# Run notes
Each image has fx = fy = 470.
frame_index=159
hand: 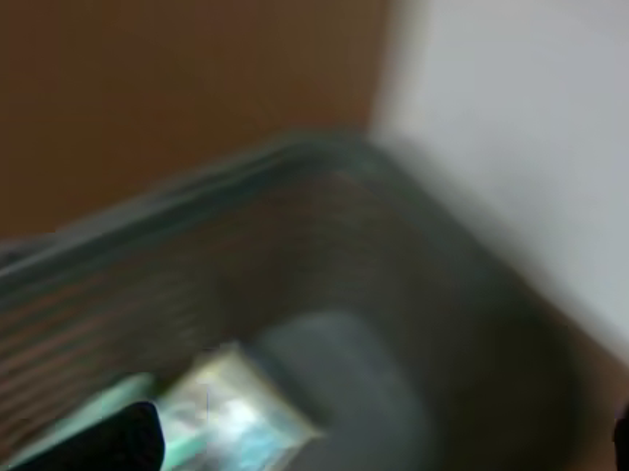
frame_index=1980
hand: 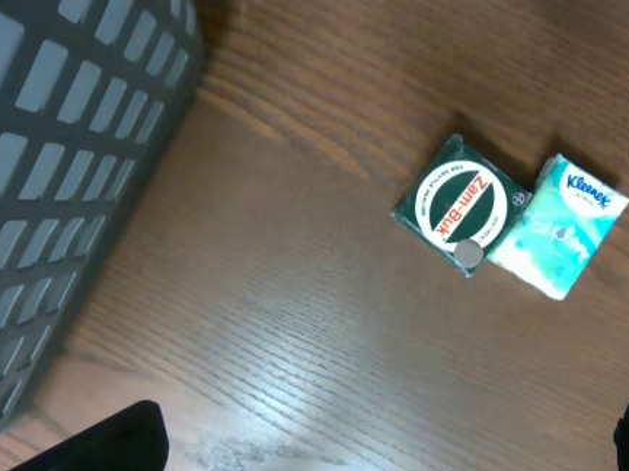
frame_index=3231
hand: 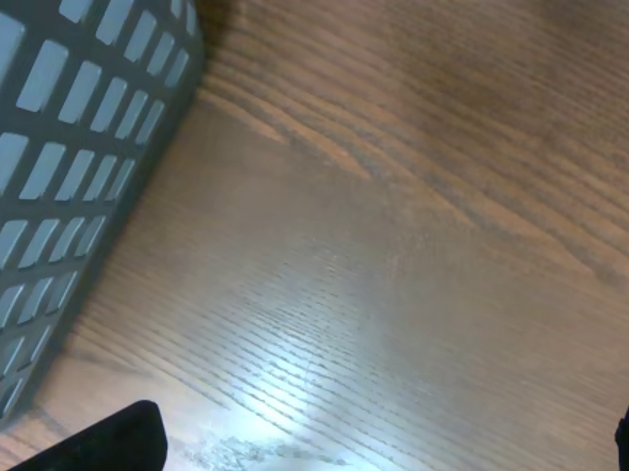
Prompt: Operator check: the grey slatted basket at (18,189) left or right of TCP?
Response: left

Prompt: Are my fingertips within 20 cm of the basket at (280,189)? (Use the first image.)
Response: no

